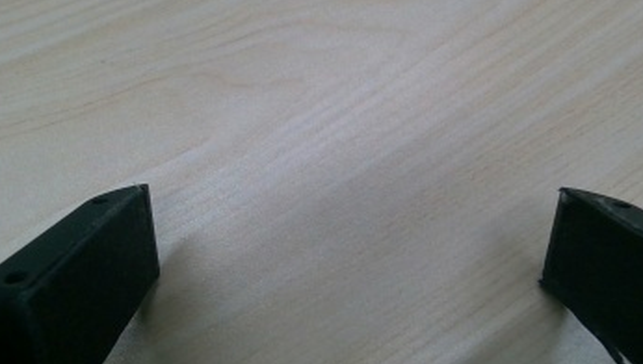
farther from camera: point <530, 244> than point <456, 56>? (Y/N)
N.
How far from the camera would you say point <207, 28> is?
13 centimetres.
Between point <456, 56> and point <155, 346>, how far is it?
12 centimetres.
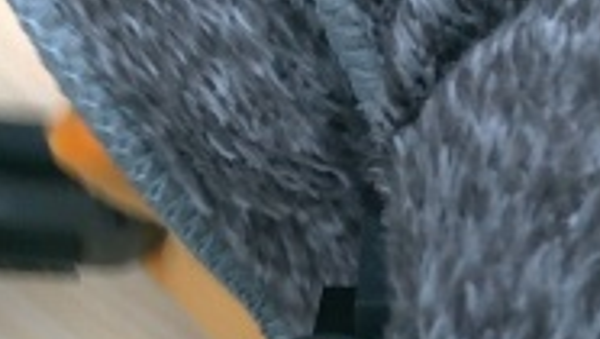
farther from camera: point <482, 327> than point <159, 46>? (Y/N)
N.
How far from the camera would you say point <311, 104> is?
11 centimetres.
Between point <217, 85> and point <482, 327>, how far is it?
6 centimetres.
